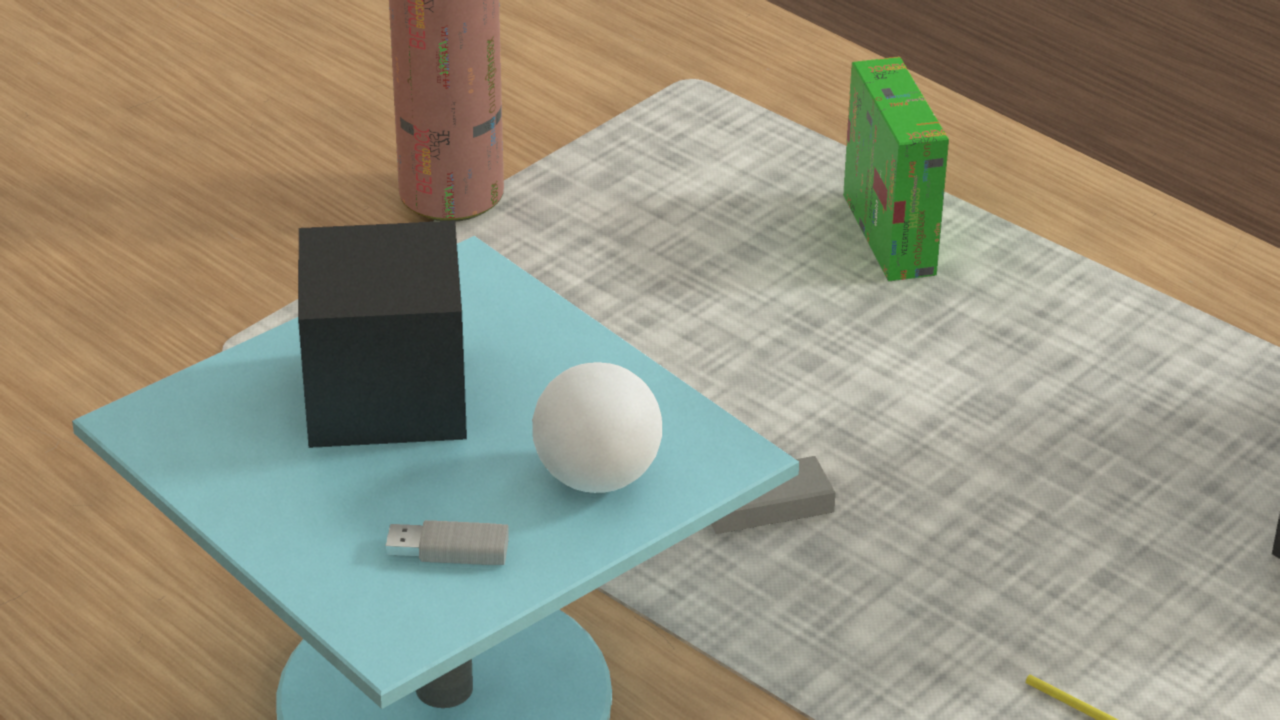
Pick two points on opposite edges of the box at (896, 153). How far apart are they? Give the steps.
Physical size ≈ 10.8 cm
Endpoints: (888, 280), (902, 61)
Apparent size = √((902 - 888)² + (280 - 61)²) = 219 px
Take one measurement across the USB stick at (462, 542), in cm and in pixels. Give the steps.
Physical size ≈ 4.3 cm
Endpoints: (387, 539), (507, 545)
Apparent size = √((507 - 387)² + (545 - 539)²) = 120 px
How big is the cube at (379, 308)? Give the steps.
Physical size ≈ 8.2 cm
Endpoints: (376, 224), (386, 443)
Apparent size = √((386 - 376)² + (443 - 224)²) = 219 px
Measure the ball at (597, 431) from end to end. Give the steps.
Physical size ≈ 4.6 cm
Endpoints: (597, 363), (597, 492)
Apparent size = 492 - 363 = 129 px
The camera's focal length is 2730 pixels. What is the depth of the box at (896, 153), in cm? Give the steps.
Depth = focal length · physical size / apparent size = 2730 · 10.8 / 219 = 134.6 cm
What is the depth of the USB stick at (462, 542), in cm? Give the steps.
Depth = focal length · physical size / apparent size = 2730 · 4.3 / 120 = 97.8 cm
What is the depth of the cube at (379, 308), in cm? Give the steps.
Depth = focal length · physical size / apparent size = 2730 · 8.2 / 219 = 102.2 cm
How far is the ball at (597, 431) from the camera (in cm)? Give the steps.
Depth = focal length · physical size / apparent size = 2730 · 4.6 / 129 = 97.3 cm
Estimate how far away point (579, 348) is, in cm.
106.0
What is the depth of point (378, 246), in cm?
101.1
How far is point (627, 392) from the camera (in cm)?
96.5
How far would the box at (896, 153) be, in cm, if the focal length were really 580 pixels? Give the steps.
Depth = focal length · physical size / apparent size = 580 · 10.8 / 219 = 28.6 cm
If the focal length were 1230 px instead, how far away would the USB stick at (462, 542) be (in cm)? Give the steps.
Depth = focal length · physical size / apparent size = 1230 · 4.3 / 120 = 44.1 cm
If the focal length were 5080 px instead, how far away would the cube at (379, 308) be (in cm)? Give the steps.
Depth = focal length · physical size / apparent size = 5080 · 8.2 / 219 = 190.2 cm
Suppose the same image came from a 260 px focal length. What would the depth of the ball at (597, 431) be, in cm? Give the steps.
Depth = focal length · physical size / apparent size = 260 · 4.6 / 129 = 9.3 cm
